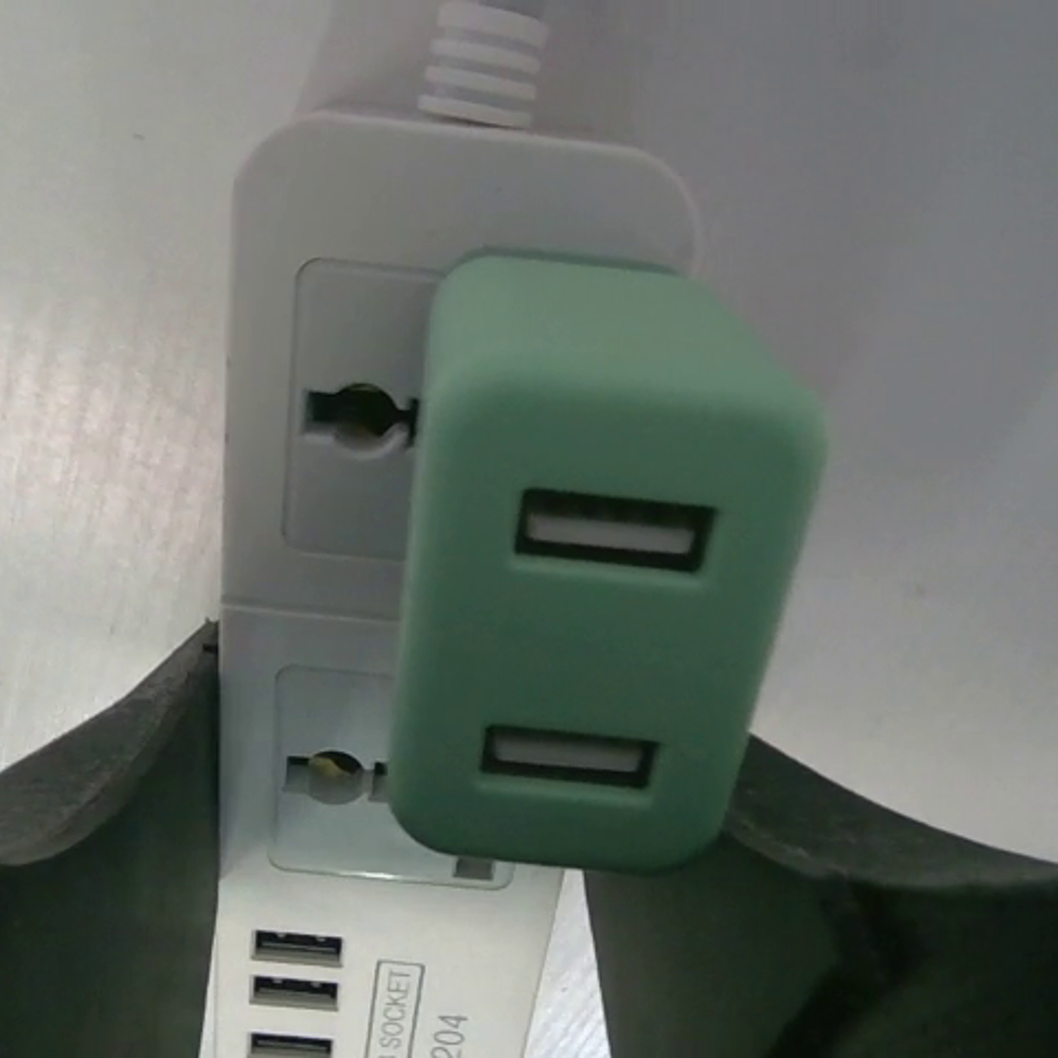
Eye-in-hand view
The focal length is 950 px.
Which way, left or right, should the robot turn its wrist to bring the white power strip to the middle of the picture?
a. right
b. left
b
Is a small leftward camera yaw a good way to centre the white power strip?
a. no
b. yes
b
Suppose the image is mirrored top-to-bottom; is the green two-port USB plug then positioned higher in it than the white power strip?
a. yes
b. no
a
